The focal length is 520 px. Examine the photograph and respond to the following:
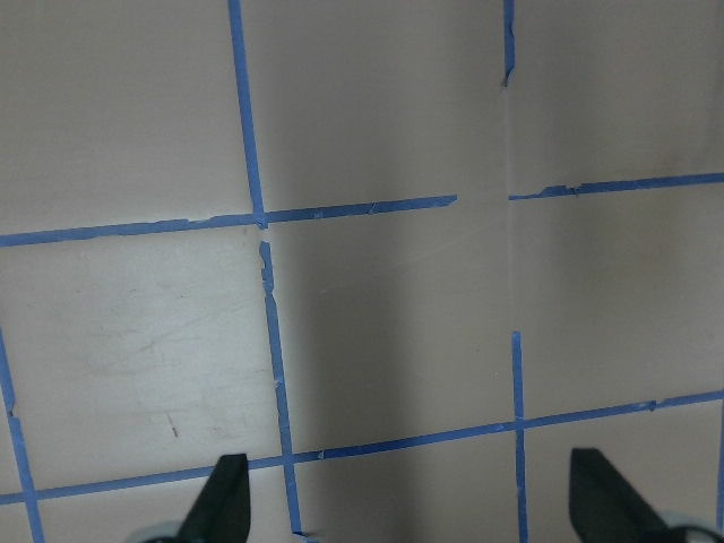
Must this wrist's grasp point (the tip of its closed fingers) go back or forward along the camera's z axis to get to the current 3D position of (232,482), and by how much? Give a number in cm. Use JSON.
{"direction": "back", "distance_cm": 3.1}

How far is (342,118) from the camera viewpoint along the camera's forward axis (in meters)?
0.474

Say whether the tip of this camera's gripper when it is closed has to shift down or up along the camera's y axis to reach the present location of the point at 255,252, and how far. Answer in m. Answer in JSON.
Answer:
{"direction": "up", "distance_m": 0.077}

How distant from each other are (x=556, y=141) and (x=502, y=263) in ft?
0.416

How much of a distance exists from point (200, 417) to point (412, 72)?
0.378m

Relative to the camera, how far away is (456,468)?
549 mm

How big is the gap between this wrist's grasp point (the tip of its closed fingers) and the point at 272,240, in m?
0.349

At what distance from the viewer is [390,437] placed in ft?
1.747

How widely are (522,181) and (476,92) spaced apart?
0.312 ft

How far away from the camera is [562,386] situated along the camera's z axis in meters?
0.551

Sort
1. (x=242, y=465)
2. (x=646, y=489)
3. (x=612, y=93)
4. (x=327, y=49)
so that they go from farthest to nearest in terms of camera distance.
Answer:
(x=646, y=489), (x=612, y=93), (x=327, y=49), (x=242, y=465)

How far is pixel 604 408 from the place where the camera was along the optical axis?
0.563 metres

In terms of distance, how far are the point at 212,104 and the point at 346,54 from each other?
0.126 meters

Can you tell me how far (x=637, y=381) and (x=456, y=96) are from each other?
1.173 feet

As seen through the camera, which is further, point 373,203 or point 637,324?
point 637,324

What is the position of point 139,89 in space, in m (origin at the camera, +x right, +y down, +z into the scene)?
(-0.192, -0.157, 0.446)

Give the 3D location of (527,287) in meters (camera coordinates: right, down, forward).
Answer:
(0.163, 0.014, 0.527)

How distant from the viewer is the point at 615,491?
0.120 meters

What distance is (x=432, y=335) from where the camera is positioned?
521mm

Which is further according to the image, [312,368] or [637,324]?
[637,324]

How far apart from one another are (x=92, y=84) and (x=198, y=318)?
0.219m

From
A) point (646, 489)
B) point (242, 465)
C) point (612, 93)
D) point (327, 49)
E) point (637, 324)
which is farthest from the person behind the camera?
point (646, 489)

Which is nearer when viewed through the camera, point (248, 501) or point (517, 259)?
point (248, 501)

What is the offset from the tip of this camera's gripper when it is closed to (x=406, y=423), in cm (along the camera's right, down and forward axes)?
(3.0, 9.5, 37.2)

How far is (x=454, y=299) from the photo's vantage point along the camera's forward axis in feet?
1.700

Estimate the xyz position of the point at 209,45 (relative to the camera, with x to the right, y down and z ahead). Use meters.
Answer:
(-0.133, -0.195, 0.449)

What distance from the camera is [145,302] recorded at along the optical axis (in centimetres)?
47.6
